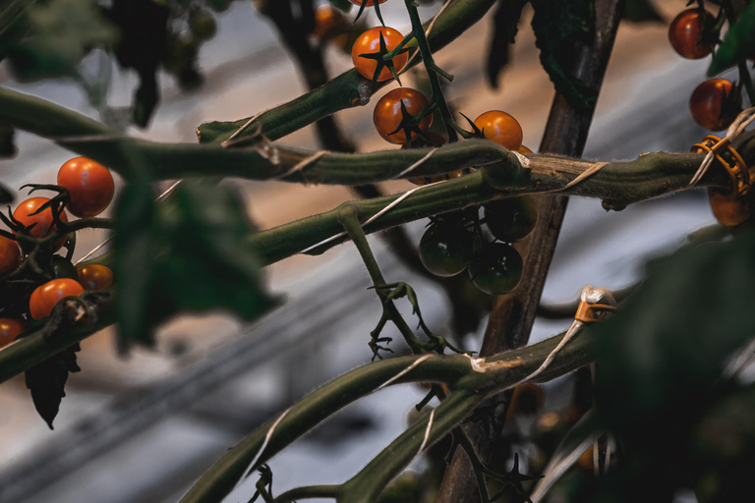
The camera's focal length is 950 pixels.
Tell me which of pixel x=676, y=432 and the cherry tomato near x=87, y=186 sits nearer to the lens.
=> Pixel x=676, y=432
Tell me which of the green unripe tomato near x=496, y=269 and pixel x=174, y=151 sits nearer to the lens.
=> Pixel x=174, y=151
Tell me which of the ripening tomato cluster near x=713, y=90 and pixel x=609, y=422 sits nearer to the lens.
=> Pixel x=609, y=422
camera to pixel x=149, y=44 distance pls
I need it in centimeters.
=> 50.9 cm
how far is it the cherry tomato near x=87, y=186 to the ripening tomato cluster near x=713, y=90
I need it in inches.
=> 13.4 in
